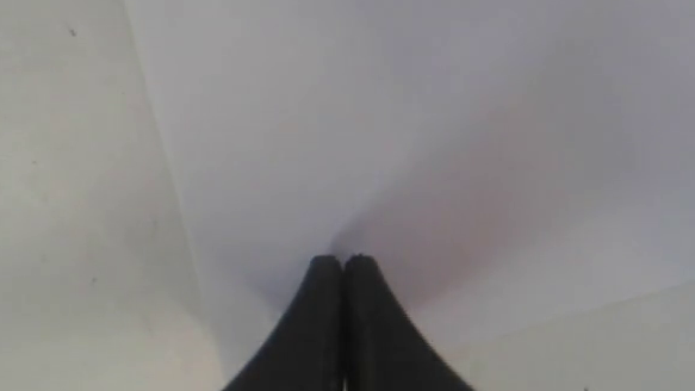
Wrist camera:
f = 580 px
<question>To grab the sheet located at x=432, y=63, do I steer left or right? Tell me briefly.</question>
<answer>The answer is right.</answer>
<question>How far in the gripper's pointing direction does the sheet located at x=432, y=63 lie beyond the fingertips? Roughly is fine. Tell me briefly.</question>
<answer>2 centimeters or so.</answer>
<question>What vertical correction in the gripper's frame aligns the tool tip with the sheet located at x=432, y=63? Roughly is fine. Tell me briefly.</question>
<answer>Move 4 centimeters up.</answer>
